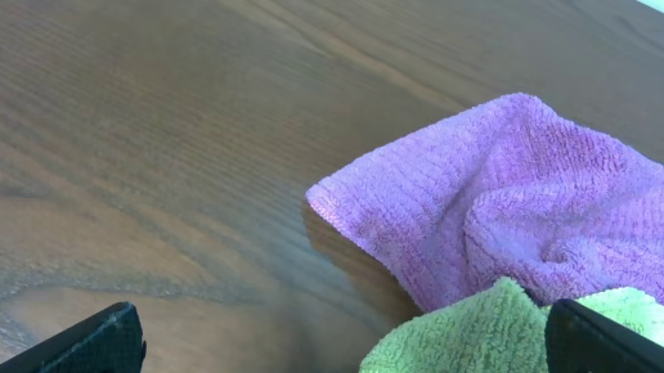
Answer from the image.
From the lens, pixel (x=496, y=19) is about thirty-nine centimetres away.
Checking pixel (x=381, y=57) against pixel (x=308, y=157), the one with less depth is pixel (x=308, y=157).
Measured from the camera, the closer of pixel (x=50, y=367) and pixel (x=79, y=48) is pixel (x=50, y=367).
